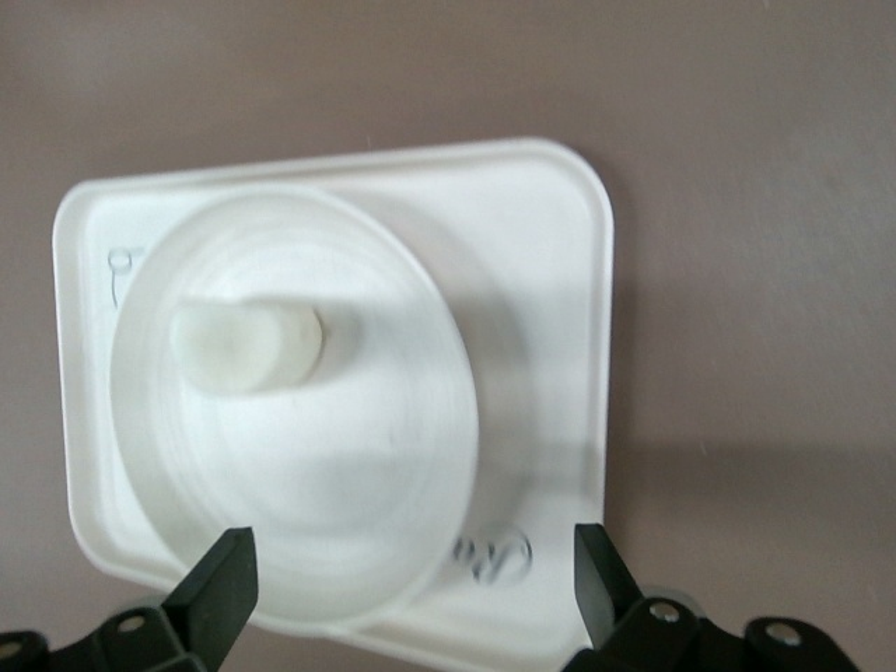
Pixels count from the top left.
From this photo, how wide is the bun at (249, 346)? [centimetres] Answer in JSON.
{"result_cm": 3.8}
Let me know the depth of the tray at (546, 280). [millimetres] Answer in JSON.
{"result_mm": 210}
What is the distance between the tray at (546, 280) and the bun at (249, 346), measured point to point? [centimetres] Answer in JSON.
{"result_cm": 12.4}
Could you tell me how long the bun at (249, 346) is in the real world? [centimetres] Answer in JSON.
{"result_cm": 6.3}
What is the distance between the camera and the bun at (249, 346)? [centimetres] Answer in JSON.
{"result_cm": 22.3}
